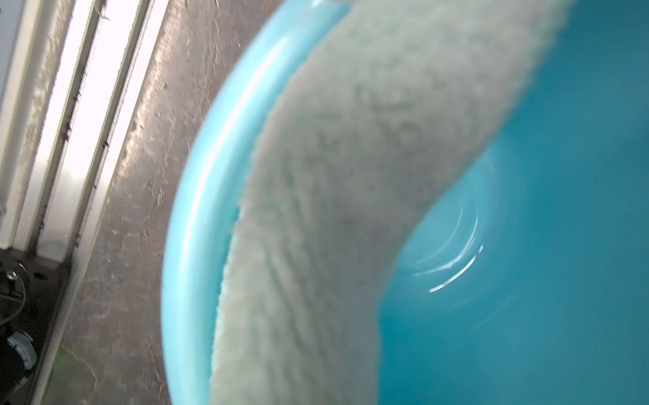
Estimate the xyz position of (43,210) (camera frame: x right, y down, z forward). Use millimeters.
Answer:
(-249, 7, 224)

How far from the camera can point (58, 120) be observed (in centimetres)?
20.7

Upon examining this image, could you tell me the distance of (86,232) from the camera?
236mm

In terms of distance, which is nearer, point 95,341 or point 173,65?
point 173,65

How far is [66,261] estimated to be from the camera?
24.2 cm

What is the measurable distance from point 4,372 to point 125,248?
0.15 m

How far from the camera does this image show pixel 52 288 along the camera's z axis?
0.782 ft

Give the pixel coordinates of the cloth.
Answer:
[335, 205]

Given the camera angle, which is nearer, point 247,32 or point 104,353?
point 247,32

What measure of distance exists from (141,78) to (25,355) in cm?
27.1

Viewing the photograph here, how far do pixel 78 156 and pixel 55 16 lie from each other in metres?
0.10

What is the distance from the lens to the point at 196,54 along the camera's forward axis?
0.21 m

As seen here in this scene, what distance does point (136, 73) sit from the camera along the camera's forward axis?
8.26 inches

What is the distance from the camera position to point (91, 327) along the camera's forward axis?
0.26 metres

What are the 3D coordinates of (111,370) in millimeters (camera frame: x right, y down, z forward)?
(-224, 164, 280)

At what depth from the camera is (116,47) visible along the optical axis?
0.662 ft

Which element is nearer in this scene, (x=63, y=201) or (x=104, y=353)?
(x=63, y=201)

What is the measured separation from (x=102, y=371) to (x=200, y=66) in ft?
1.00
